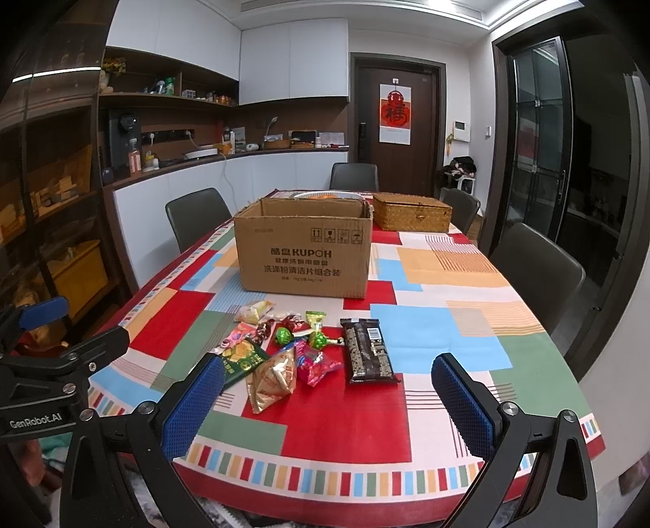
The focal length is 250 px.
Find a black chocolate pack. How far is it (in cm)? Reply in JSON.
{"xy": [368, 350], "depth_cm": 31.9}
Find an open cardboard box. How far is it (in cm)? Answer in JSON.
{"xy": [305, 248], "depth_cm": 40.8}
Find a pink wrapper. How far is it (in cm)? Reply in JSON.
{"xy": [315, 366], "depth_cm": 29.2}
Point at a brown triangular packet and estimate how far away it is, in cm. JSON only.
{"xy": [273, 380], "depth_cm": 25.7}
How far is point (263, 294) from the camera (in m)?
0.47
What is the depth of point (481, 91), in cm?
152.0
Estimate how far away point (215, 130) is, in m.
2.03
